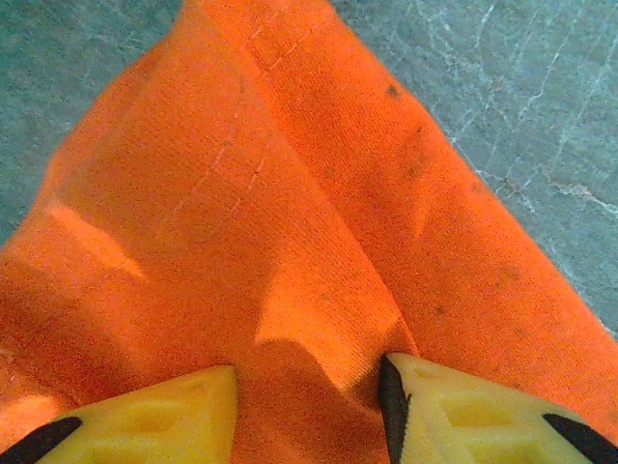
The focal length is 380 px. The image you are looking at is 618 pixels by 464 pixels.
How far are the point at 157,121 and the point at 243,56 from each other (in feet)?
0.08

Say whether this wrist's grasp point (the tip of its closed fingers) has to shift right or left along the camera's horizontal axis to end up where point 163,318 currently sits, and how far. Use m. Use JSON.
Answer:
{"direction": "left", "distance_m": 0.035}

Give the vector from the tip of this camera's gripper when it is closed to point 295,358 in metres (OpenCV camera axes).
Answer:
(-0.003, -0.005, -0.004)

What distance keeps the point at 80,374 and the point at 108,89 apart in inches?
2.68

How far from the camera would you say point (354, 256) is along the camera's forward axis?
89 mm

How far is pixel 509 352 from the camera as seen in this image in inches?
3.59

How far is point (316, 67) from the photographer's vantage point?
0.09 m

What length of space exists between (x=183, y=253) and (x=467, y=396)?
0.07m

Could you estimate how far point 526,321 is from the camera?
0.295ft

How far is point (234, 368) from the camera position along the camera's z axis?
0.09 m

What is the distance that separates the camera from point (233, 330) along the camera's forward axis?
3.54 inches

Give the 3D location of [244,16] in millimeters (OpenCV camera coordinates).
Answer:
(-13, -48, 83)

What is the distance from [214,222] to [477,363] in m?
0.07

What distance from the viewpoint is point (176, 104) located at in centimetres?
8.2

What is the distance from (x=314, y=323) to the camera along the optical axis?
3.50 inches

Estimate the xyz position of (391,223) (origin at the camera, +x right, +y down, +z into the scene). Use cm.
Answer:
(2.0, -0.2, 8.9)

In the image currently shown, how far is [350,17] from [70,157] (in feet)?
0.23

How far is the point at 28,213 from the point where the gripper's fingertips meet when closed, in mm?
81

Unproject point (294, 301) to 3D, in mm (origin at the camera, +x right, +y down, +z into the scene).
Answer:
(-2, 16, 89)

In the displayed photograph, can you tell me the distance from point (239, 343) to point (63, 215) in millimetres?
50

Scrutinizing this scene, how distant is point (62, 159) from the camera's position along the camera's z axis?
0.292 feet

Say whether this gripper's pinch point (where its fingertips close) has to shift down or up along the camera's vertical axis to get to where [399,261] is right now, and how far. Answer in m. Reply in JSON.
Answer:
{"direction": "up", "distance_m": 0.028}
